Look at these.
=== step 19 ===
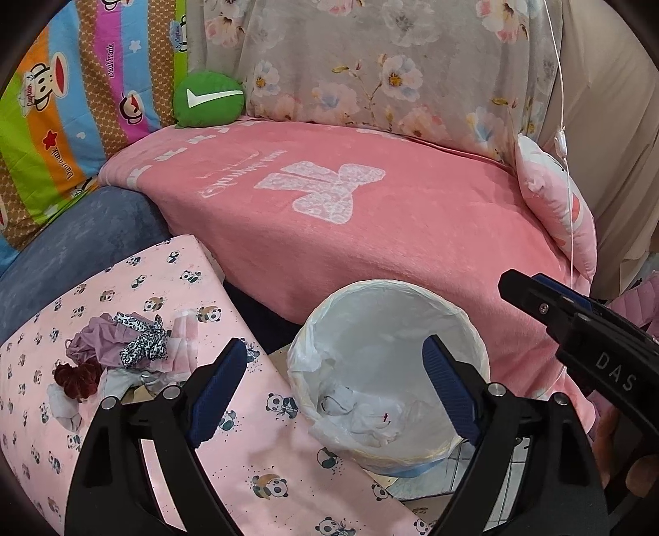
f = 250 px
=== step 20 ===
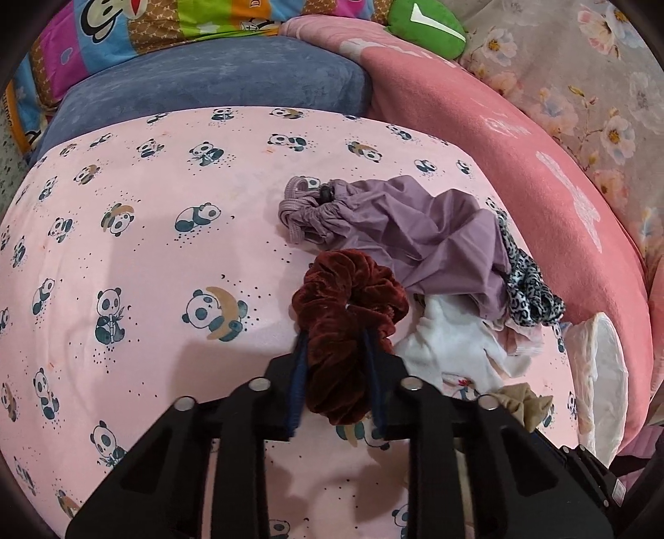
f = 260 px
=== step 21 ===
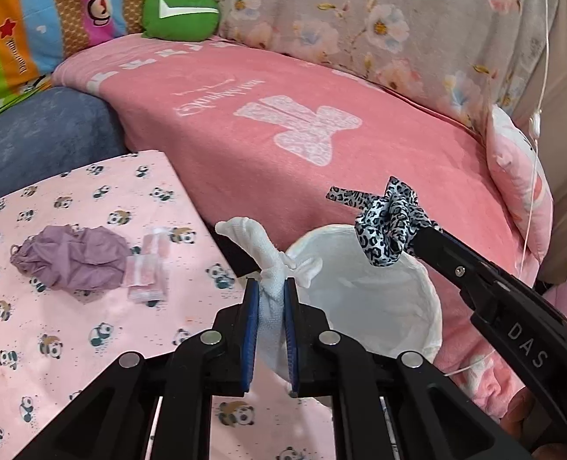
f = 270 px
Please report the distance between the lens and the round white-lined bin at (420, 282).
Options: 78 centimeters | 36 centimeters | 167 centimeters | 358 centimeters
36 centimeters

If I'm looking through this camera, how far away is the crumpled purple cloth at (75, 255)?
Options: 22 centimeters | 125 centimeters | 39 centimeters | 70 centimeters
22 centimeters

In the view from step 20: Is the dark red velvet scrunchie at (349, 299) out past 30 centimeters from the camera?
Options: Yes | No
No

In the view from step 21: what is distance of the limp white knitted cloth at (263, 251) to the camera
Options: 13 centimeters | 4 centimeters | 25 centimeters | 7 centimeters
13 centimeters

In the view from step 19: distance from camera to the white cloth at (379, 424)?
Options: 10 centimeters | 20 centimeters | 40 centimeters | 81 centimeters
40 centimeters

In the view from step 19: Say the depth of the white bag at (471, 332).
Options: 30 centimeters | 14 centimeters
30 centimeters

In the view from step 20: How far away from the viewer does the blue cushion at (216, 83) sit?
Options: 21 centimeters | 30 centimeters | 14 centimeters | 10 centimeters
30 centimeters

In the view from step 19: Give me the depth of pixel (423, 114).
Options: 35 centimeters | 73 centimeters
73 centimeters

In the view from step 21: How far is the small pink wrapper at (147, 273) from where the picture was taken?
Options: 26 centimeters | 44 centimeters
26 centimeters

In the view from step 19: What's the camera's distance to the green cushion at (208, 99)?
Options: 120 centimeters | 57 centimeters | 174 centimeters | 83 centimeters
83 centimeters

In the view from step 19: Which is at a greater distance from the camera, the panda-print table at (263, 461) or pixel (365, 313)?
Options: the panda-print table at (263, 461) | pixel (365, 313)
pixel (365, 313)

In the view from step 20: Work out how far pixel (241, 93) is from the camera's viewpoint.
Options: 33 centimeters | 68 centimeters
33 centimeters

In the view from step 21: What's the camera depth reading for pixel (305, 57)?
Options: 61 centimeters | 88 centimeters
88 centimeters

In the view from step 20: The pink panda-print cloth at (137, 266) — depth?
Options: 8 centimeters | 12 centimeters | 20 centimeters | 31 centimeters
12 centimeters

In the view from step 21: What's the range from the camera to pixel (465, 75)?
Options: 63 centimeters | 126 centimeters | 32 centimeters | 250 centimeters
63 centimeters

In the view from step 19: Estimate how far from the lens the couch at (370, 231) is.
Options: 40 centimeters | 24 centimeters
40 centimeters

